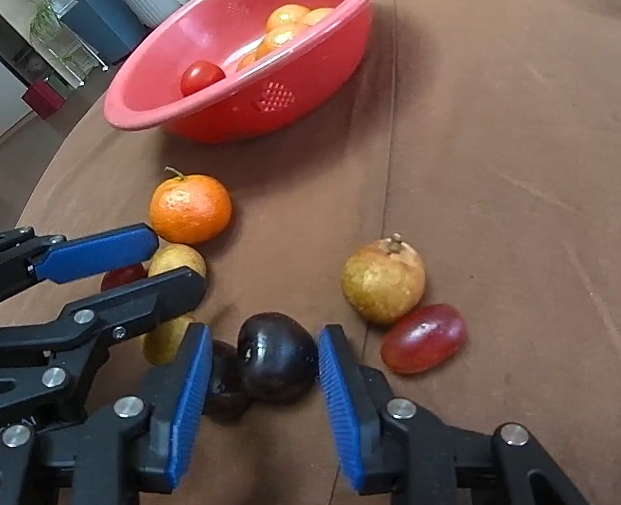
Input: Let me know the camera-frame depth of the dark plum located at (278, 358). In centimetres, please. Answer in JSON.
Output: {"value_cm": 11.8}
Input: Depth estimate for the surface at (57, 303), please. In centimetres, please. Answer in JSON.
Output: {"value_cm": 22.3}
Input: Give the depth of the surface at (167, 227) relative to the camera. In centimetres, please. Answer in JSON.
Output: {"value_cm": 16.8}
